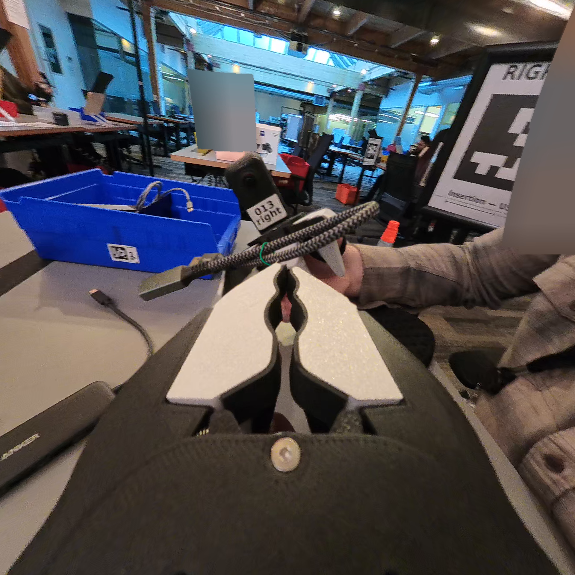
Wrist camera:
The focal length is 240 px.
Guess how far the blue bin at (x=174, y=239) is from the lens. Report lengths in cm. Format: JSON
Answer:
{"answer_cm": 35.4}
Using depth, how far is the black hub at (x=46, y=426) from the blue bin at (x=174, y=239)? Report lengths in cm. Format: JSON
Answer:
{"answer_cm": 24.4}
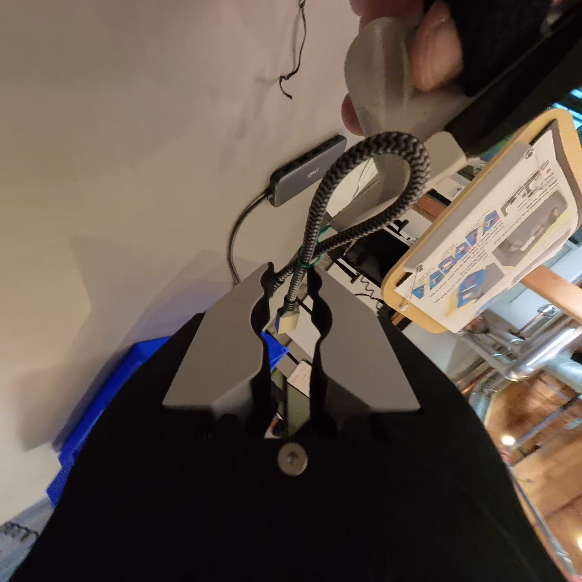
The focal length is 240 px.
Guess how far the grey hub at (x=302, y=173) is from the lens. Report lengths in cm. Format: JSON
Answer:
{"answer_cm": 26.3}
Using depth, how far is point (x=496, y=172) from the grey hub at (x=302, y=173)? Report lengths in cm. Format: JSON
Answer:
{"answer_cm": 27.5}
